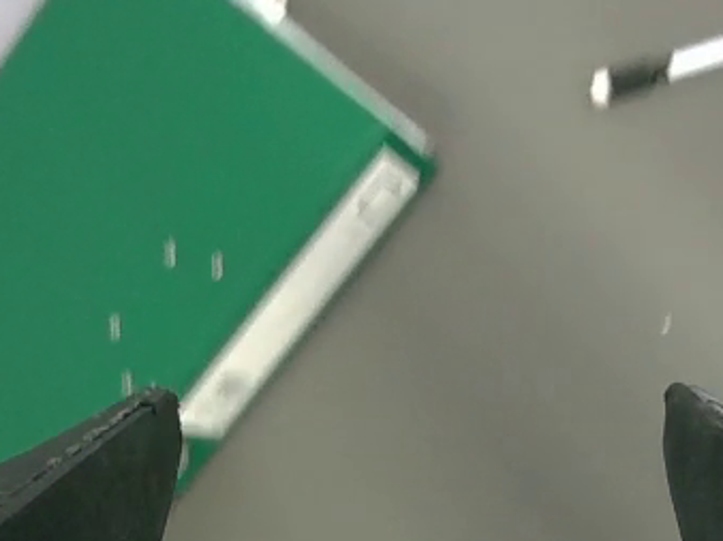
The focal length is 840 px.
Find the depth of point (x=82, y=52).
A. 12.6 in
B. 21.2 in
B
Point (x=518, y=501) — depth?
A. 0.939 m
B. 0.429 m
B
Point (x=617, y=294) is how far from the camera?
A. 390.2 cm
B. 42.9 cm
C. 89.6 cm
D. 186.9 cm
B
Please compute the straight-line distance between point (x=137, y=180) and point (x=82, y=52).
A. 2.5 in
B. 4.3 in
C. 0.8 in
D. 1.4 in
B
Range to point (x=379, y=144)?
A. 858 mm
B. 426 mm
B
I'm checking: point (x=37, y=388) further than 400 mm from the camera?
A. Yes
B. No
A
